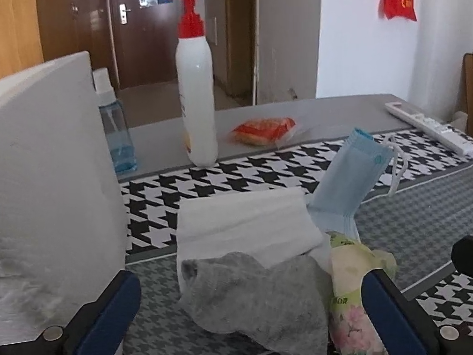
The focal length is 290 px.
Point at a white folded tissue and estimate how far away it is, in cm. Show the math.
Pixel: (243, 225)
Opposite edges: (177, 246), (317, 227)
Size in the image = sqrt((317 - 177)**2 + (246 - 227)**2) = 141 px
Real size ~ 11.7 cm
Depth = focal length * real size / size in the image = 290 * 11.7 / 141 = 24.1 cm
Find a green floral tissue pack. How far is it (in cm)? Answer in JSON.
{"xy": [356, 314], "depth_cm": 14.8}
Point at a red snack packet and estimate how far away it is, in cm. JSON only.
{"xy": [265, 129], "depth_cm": 36.8}
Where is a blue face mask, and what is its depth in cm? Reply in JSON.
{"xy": [351, 174], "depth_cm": 22.2}
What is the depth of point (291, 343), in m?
0.13
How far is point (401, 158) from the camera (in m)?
0.35
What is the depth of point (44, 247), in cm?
9.2
